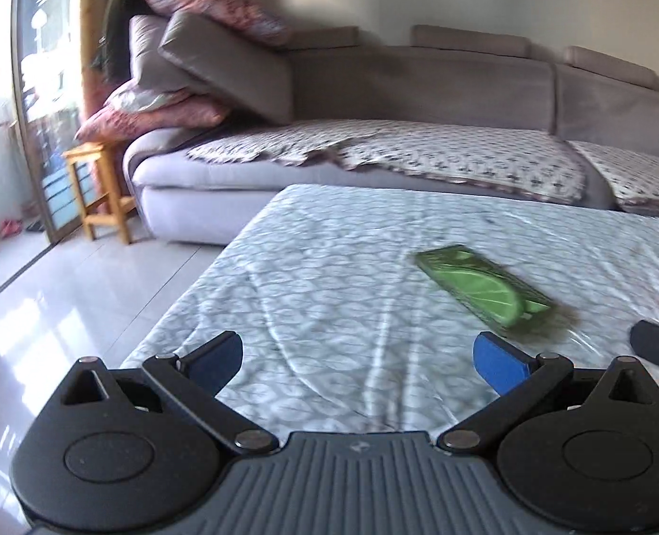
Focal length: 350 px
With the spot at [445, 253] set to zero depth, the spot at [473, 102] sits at 77.9 centimeters.
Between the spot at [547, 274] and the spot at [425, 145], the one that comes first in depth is the spot at [547, 274].
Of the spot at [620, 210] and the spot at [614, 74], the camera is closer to the spot at [620, 210].
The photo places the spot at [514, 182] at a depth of 66.5 centimeters.
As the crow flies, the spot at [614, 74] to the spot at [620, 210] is 77.4 centimeters.
